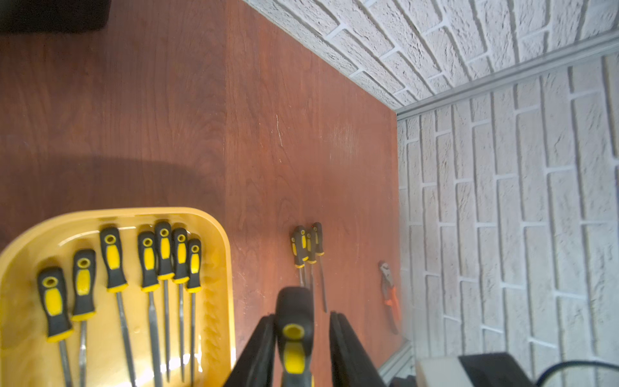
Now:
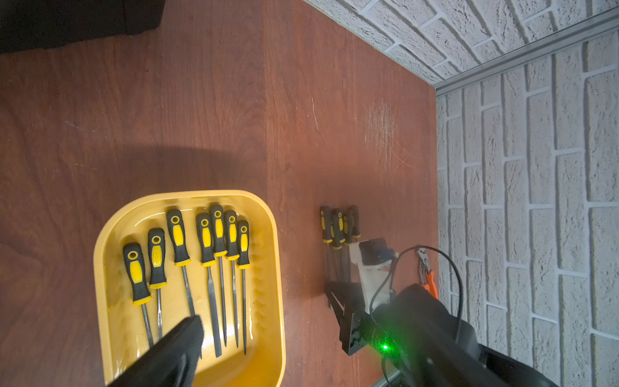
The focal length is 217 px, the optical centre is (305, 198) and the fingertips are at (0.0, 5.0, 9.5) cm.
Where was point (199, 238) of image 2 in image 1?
[140, 259]
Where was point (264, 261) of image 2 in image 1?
[217, 283]
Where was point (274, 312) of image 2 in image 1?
[225, 341]
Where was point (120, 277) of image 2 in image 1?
[30, 309]
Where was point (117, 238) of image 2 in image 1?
[31, 262]
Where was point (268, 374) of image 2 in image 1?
out of view
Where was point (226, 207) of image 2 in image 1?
[175, 224]
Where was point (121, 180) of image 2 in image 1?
[42, 193]
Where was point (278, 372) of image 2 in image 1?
out of view
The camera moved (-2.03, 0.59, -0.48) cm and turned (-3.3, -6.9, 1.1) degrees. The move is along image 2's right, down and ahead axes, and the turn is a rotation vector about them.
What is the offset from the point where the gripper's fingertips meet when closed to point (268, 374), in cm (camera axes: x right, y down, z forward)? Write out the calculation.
Match in image 1: out of view, so can't triangulate
Depth ≈ 27.2 cm
Right of the camera ≈ -4.6 cm
Down from the camera ≈ 20.7 cm
Offset = (right, down, depth) − fingertips = (-4.6, 20.7, 27.2) − (0.0, 5.0, 9.5) = (-4.6, 15.7, 17.7) cm
Would closing now pinch that exact spot? no
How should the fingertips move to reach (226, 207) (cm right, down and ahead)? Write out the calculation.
Match in image 1: (175, 224)
Lens distortion: small
Without the rotation = (175, 224) rotated by (3.3, 6.9, -1.1) degrees = (209, 212)
Shift in x = 209 − 226 = -17 px
Pixels from centre = 209 − 305 = -96 px
Depth = (focal length × move right − pixels from centre × move ahead) ÷ shift = (217 × (-2.03) − (-96) × (-0.48)) ÷ (-17) = (-440.51 − 46.08) ÷ (-17) = -486.59 ÷ (-17) = 28.6 cm
Right of the camera = (x − centre x) × depth ÷ focal length = (226 − 305) × 28.6 ÷ 217 = -10.4 cm
Down from the camera = (y − centre y) × depth ÷ focal length = (207 − 198) × 28.6 ÷ 217 = 1.2 cm
Offset = (right, down, depth) − fingertips = (-10.4, 1.2, 28.6) − (0.0, 5.0, 9.5) = (-10.4, -3.8, 19.1) cm
Would closing now pinch that exact spot? no
